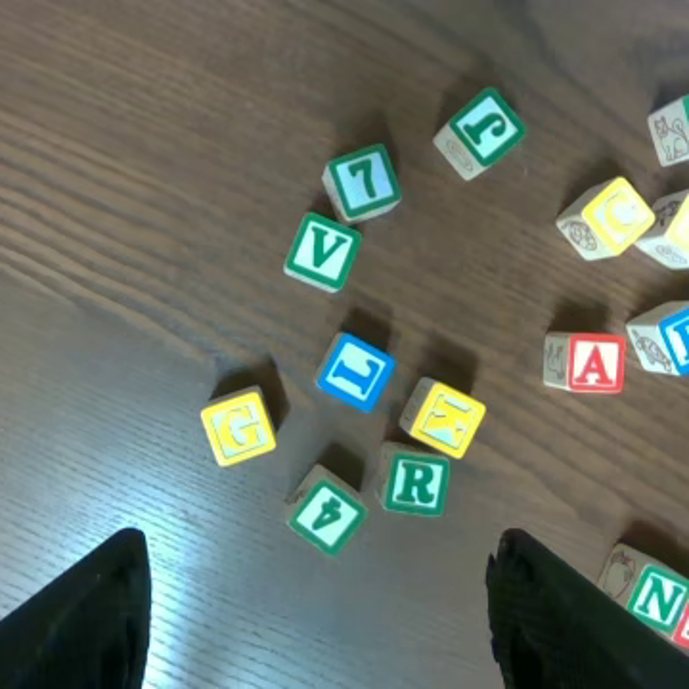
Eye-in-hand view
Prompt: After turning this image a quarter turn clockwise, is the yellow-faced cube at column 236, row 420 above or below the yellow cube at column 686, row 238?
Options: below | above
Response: above

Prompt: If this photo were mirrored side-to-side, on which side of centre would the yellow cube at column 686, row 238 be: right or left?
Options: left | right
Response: left

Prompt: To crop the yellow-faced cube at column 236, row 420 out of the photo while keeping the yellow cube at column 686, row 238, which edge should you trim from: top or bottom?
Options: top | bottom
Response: bottom

